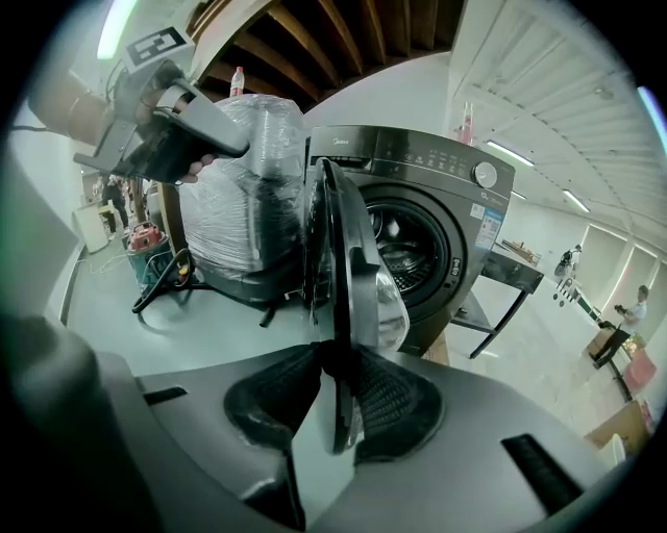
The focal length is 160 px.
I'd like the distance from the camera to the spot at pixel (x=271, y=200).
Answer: 0.664 metres
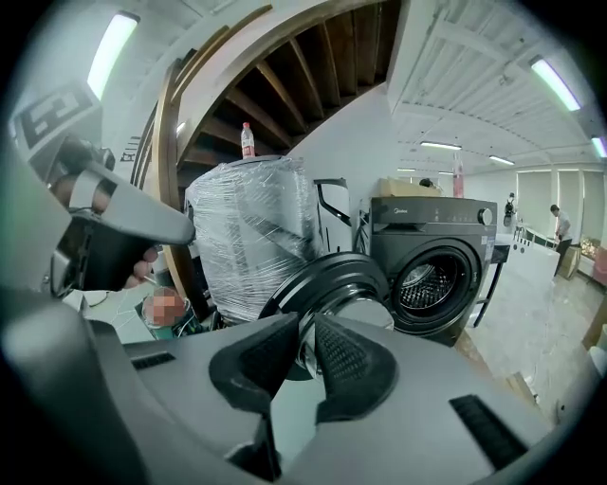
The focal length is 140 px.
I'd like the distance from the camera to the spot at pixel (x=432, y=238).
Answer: 0.419 metres
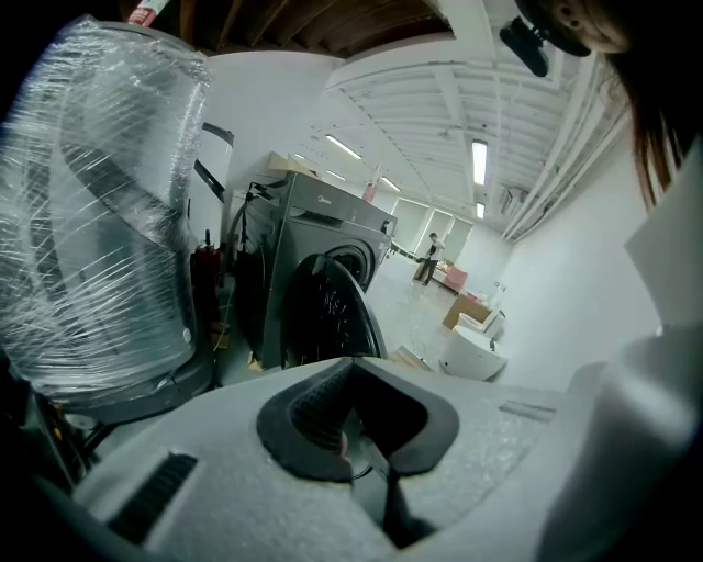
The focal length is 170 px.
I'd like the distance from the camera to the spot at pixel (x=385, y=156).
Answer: 3.744 metres
